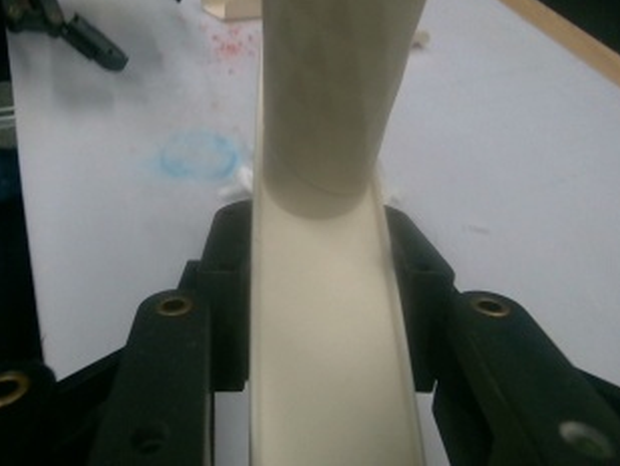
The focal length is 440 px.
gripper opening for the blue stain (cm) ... 4.9
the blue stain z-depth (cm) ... 28.3
